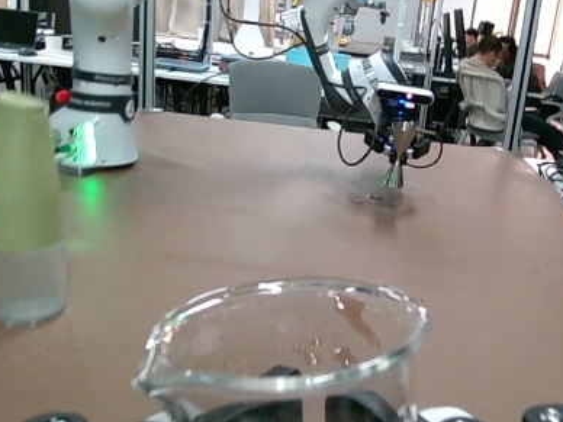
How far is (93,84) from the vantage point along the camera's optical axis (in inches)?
43.49

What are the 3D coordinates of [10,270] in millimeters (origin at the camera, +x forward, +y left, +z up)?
(612, 272, -59)

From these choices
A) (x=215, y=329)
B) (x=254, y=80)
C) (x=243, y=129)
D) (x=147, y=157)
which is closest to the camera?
(x=215, y=329)

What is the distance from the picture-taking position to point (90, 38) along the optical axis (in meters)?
1.07

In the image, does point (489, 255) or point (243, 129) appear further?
point (243, 129)

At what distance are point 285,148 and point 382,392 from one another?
1.40 meters

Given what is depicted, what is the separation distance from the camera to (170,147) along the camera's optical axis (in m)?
1.41

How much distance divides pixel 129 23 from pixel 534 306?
87.8cm

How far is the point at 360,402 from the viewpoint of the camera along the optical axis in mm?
101

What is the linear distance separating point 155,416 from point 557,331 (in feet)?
2.18

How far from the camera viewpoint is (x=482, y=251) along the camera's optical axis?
2.950 feet

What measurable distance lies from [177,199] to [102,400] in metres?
0.56

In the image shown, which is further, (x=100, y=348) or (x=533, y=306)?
(x=533, y=306)

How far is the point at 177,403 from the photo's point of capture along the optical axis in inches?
4.17

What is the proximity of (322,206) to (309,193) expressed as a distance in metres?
0.08

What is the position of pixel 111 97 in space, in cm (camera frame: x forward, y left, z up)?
(112.5, 32.7, 22.1)

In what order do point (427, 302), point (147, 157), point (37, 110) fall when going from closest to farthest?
point (37, 110) → point (427, 302) → point (147, 157)

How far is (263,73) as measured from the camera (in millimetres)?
2648

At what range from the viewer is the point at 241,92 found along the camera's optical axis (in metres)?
2.65

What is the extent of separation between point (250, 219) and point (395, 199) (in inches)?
13.01

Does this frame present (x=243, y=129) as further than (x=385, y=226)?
Yes

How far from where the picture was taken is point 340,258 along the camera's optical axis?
84.1cm

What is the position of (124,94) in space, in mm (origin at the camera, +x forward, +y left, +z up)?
(1142, 308, 231)
